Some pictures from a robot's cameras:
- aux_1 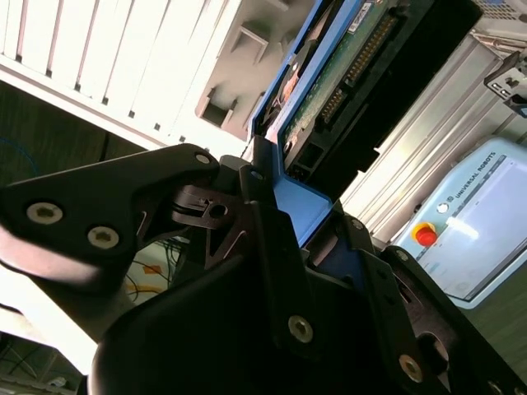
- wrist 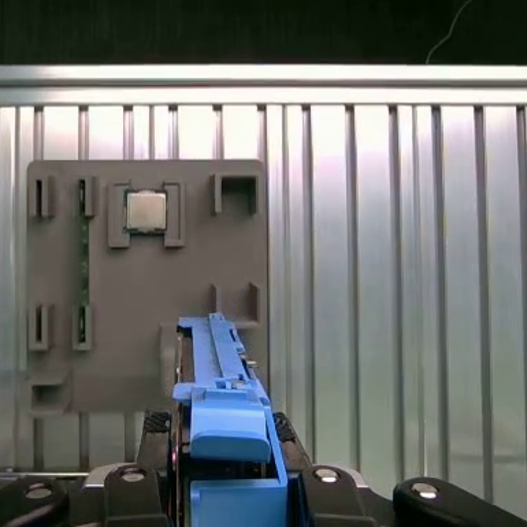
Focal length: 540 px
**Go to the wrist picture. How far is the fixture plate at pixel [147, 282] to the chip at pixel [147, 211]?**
roughly 2.4 in

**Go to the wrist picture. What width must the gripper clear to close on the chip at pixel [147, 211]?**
roughly 1.4 in

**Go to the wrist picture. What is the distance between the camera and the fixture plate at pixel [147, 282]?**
roughly 18.3 in

